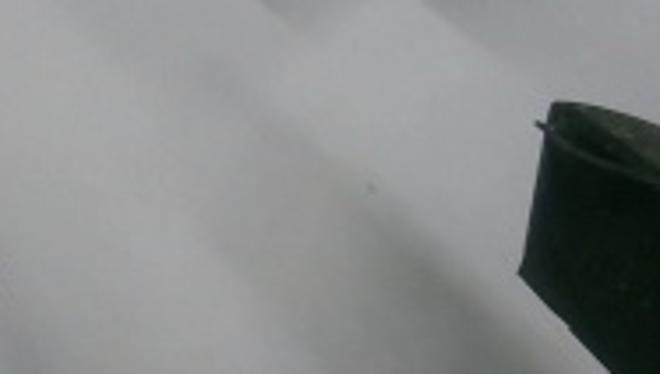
Which is more close to camera, point [22, 15] or point [157, 308]?
point [157, 308]

please estimate depth for point [164, 15]
Report lengths in centimeters.
16.4

Looking at this photo, what's the depth of point [206, 305] in centimeters?
13.7

Any idea how far point [22, 15] is from point [111, 107] in centimeters?
3.6

How far is point [93, 319] away from point [206, 305] in centimeters?
2.2

Find the depth of point [337, 19]. Report lengths in centimeters.
16.0

